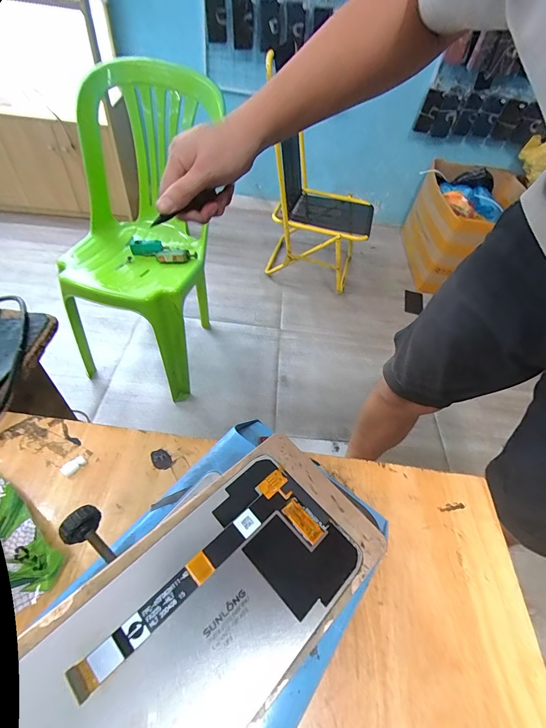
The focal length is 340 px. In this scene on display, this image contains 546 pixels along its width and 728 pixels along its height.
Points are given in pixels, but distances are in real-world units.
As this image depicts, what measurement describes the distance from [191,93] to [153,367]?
0.848 meters

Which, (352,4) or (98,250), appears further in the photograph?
(98,250)

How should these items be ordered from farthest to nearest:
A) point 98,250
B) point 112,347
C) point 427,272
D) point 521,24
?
1. point 427,272
2. point 112,347
3. point 98,250
4. point 521,24

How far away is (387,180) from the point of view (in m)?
1.863

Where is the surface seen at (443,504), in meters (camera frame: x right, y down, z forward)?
(0.161, 0.132, 0.322)

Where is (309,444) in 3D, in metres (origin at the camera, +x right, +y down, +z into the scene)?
(0.124, 0.271, 1.154)

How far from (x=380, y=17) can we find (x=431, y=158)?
162.5 centimetres

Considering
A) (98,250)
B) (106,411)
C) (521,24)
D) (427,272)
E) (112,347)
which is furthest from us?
(427,272)

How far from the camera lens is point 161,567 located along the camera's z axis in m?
0.146

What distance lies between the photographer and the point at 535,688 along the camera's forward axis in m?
0.243

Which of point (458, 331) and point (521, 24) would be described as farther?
point (458, 331)

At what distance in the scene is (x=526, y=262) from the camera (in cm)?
43.2

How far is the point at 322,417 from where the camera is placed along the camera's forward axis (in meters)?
1.192

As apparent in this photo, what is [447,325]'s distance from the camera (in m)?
0.543

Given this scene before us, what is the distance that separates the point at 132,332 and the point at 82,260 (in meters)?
0.403

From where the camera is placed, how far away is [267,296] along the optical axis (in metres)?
1.597

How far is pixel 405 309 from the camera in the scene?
5.326 feet

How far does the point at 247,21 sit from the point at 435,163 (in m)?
1.033

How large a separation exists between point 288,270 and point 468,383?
1224 mm

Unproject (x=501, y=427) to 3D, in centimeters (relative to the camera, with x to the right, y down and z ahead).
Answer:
(78.1, 21.5, 116.6)

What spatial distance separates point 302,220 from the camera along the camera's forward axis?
156.8 cm

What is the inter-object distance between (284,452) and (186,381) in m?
1.056

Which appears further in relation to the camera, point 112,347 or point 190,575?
point 112,347
